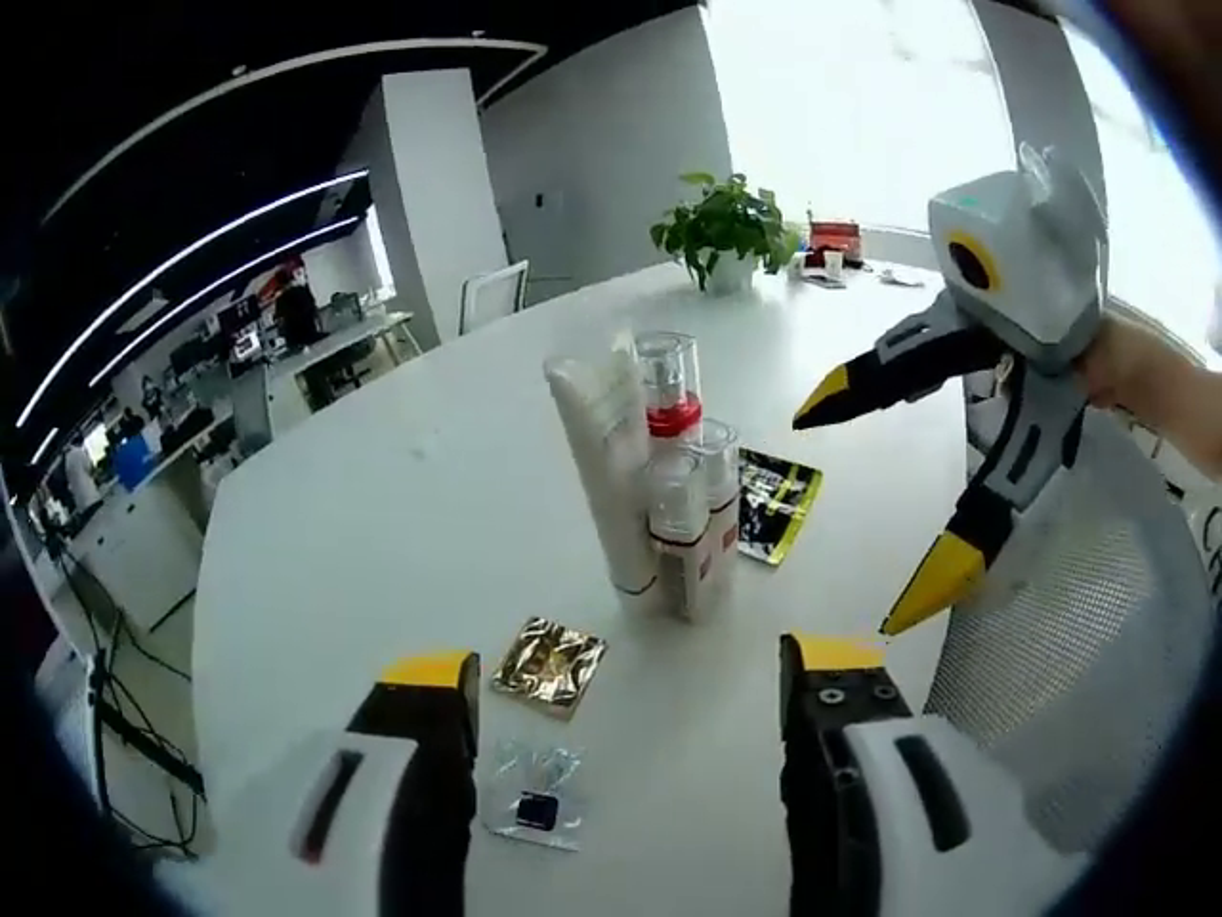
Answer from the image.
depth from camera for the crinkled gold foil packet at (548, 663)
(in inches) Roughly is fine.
Roughly 9 in.
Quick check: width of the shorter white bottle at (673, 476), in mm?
29 mm
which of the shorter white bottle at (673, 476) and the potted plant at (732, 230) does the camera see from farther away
The potted plant sits farther back.
